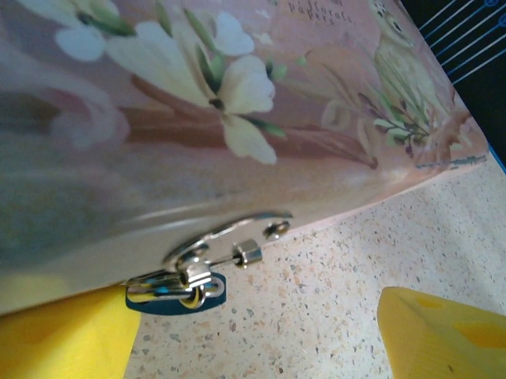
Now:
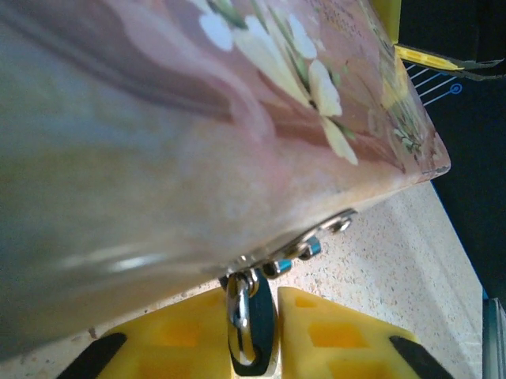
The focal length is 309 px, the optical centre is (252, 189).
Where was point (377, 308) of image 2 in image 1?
hidden
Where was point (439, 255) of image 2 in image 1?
[503, 241]
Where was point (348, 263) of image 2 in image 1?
[347, 247]
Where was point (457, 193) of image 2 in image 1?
out of view
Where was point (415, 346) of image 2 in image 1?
on the gripper
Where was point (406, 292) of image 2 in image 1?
[441, 283]
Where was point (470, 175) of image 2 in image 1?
out of view
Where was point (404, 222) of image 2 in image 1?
[444, 201]
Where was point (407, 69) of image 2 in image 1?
[455, 28]
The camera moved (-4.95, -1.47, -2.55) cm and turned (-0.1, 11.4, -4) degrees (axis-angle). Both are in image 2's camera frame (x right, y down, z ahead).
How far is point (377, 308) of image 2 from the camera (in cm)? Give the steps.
In image 1: hidden, so can't triangulate
Depth ≈ 21.8 cm
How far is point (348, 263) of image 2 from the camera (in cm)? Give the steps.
In image 1: (347, 247)
Lens distortion: small
Corrected for the turn = (347, 247) rotated by (0.1, -11.4, 4) degrees = (279, 248)
Disparity in x = 279 - 348 = -69 px
Pixels from centre = 279 - 252 = 27 px
Depth = (focal length · move right - pixels from centre · move ahead) / disparity = (309 · (-4.95) - 27 · (-2.55)) / (-69) = (-1529.55 - (-68.85)) / (-69) = -1460.7 / (-69) = 21.2 cm
